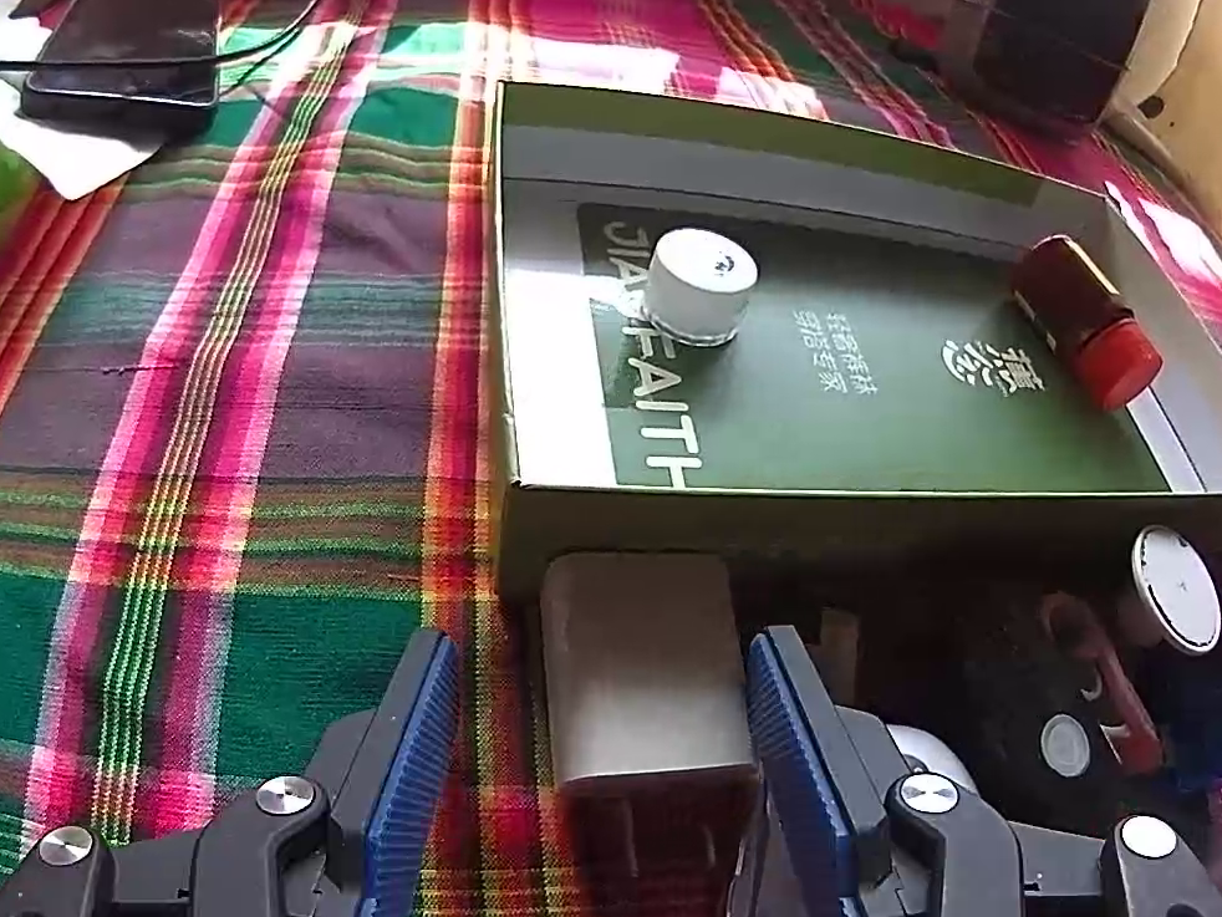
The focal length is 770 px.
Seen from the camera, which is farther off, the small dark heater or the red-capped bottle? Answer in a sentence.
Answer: The small dark heater sits farther back.
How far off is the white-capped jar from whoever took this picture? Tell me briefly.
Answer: Somewhere near 18.4 centimetres.
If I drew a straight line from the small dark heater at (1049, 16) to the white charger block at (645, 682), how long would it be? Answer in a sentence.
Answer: That's roughly 43.3 centimetres.
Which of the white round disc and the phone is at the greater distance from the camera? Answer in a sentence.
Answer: The phone is more distant.
